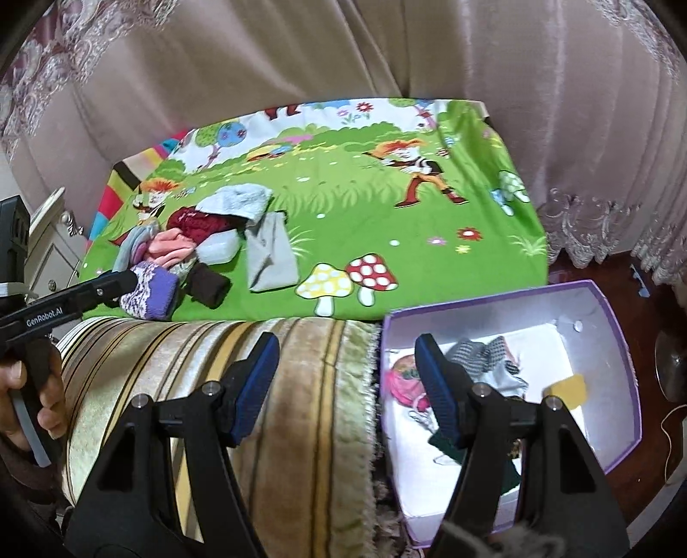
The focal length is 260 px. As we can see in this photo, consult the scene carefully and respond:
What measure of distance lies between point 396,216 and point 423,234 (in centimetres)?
5.1

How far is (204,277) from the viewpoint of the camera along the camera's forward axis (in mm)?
291

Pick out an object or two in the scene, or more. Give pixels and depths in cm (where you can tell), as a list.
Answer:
- checked sock (481,348): 27.0 cm
- purple sock (150,296): 27.2 cm
- purple box (610,313)
- yellow tag (567,386)
- white cabinet (47,253)

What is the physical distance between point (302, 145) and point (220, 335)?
0.510m

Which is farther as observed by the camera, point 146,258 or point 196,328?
point 146,258

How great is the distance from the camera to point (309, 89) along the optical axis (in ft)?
1.956

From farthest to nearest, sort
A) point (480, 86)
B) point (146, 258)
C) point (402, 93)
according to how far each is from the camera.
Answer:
point (402, 93) > point (480, 86) > point (146, 258)

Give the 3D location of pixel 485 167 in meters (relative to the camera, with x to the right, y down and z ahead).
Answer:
(0.241, -0.172, 0.392)

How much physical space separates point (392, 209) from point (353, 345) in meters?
0.220

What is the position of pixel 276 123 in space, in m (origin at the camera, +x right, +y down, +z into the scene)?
(-0.199, -0.401, 0.648)

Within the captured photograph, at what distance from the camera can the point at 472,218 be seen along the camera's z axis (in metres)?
0.350

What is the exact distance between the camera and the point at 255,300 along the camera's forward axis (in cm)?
29.6

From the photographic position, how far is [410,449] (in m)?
0.254

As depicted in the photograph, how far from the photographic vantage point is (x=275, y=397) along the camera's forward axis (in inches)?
6.21

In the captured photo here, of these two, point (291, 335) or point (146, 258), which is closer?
point (291, 335)

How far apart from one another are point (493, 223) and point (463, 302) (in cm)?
15.1

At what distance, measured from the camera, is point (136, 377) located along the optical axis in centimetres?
15.9

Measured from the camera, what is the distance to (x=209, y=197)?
37.7cm
